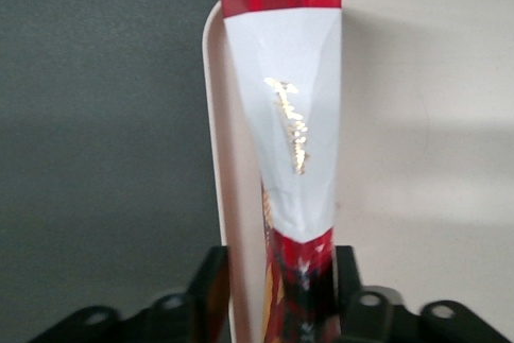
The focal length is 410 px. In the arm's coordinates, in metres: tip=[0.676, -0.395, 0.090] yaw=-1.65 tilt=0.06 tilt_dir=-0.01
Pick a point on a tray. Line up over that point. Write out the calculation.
Tray: at (492, 164)
Spot straight below the gripper: (277, 263)
Offset right in the picture ≈ 0.120 m
Offset up in the picture ≈ 0.025 m
Picture right, in the arm's axes = (cos(yaw), sin(yaw)) = (cos(-1.65), sin(-1.65)) = (-0.079, -0.997)
Picture up, in the arm's axes = (-sin(yaw), cos(yaw)) = (0.997, -0.079)
Move = offset right × picture right + offset up × picture up = 0.120 × (-0.079, -0.997) + 0.025 × (0.997, -0.079) = (0.015, -0.122) m
New position = tip + move = (0.676, -0.395) + (0.015, -0.122) = (0.691, -0.517) m
Distance to move = √(0.015² + (-0.122)²) = 0.123 m
Lined up to begin with (within 0.02 m)? 0.123 ≥ 0.02, so no
